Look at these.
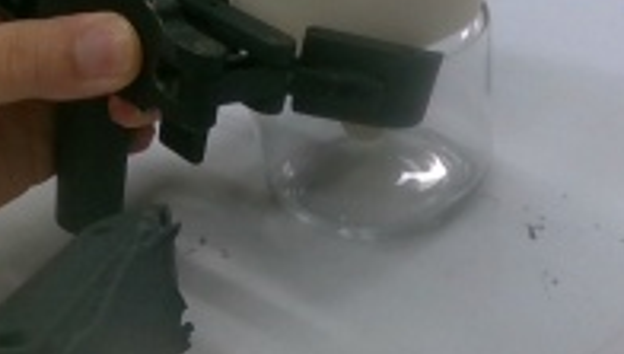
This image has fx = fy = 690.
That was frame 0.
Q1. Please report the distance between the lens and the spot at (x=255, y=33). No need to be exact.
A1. about 18 cm

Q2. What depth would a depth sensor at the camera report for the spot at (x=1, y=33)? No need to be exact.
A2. about 18 cm

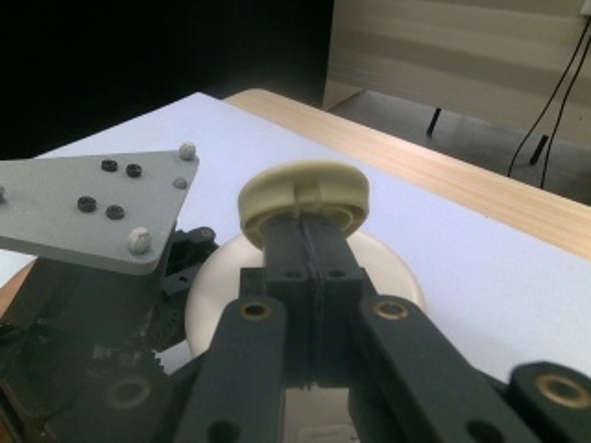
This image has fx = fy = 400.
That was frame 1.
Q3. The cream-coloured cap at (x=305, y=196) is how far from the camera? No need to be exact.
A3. about 10 cm

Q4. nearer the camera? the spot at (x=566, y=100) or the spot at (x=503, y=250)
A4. the spot at (x=503, y=250)

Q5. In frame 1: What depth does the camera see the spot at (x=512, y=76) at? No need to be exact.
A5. about 126 cm

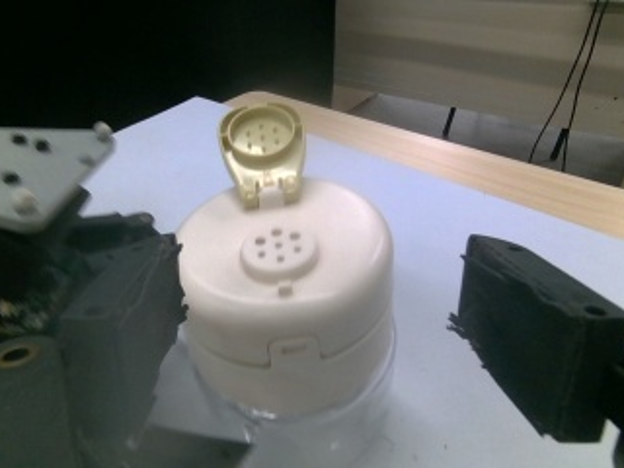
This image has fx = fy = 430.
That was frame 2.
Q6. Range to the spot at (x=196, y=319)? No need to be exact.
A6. about 13 cm

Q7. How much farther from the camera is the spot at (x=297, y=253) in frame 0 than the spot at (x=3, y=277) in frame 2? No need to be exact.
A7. 12 cm

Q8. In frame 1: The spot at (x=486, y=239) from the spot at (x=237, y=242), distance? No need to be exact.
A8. about 24 cm

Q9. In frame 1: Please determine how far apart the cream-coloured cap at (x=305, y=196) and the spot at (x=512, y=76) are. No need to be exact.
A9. about 139 cm

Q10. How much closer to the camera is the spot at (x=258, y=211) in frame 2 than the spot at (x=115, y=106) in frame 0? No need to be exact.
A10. 8 cm

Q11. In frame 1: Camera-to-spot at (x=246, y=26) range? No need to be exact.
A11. about 102 cm

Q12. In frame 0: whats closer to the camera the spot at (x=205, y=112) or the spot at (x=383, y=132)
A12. the spot at (x=205, y=112)

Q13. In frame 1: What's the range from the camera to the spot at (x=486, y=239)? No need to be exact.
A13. about 32 cm

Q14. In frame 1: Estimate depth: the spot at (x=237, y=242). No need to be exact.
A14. about 15 cm

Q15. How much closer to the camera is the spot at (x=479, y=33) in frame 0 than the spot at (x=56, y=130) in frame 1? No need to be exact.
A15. 52 cm

